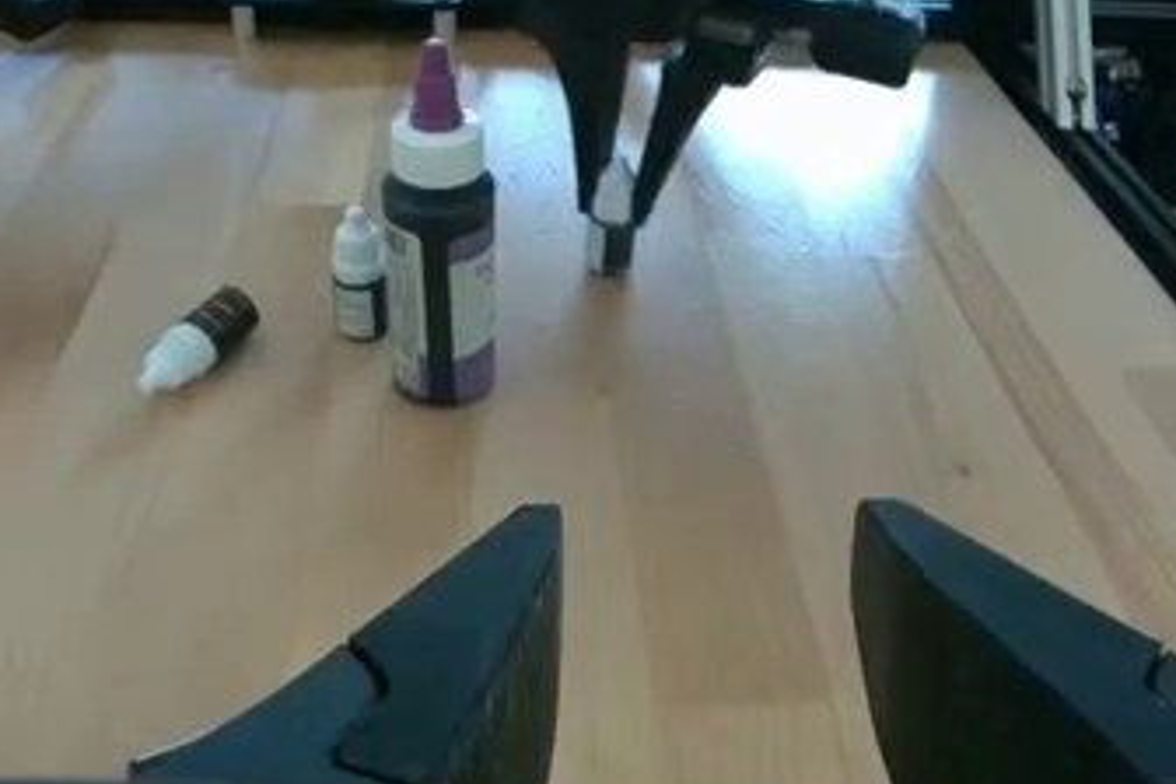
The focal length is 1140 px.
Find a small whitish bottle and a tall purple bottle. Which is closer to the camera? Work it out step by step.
Small whitish bottle: at (358, 278), depth ≈ 38.8 cm
Tall purple bottle: at (446, 246), depth ≈ 33.8 cm
Comparison: 33.8 < 38.8
Answer: tall purple bottle
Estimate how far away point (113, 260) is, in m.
0.435
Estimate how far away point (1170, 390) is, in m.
0.408
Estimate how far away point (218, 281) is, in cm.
42.8
